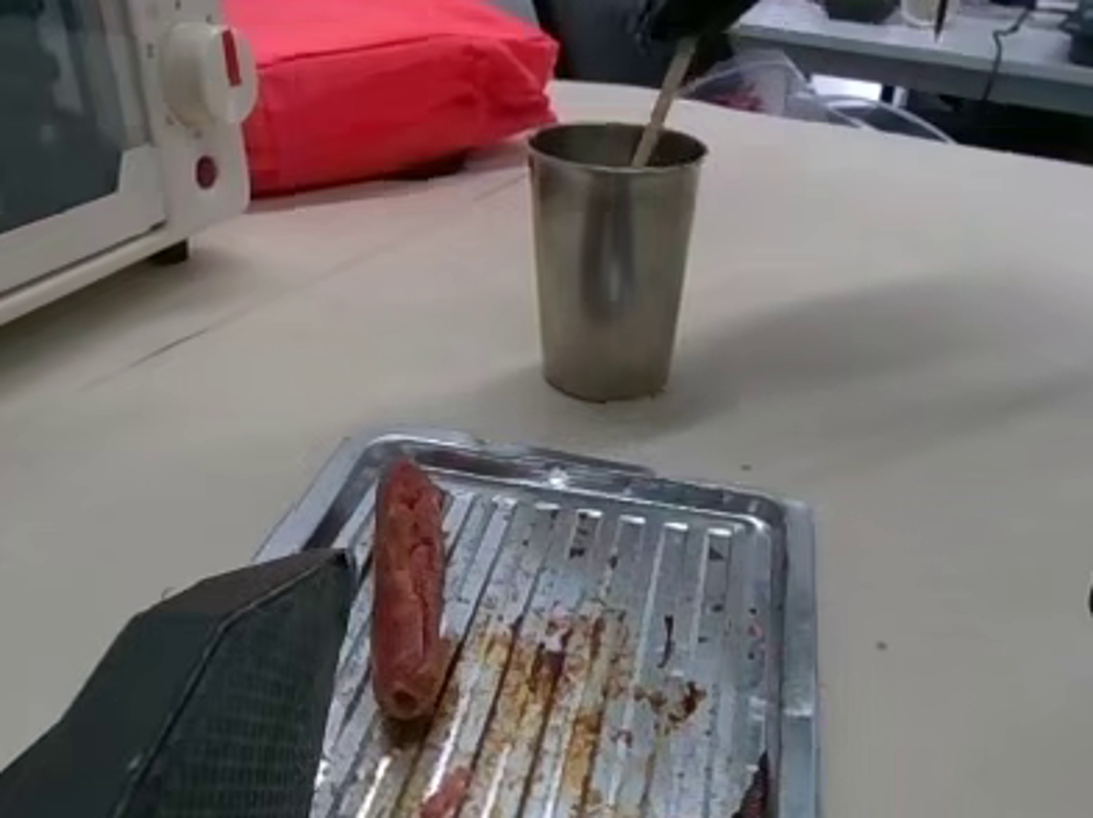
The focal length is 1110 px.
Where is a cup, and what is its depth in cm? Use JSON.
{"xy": [610, 223], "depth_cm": 36.0}
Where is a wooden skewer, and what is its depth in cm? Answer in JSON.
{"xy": [685, 51], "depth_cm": 36.7}
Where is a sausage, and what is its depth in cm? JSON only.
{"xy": [413, 655], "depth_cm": 24.5}
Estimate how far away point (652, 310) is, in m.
0.384
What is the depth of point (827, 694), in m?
0.261
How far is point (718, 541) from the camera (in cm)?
30.9
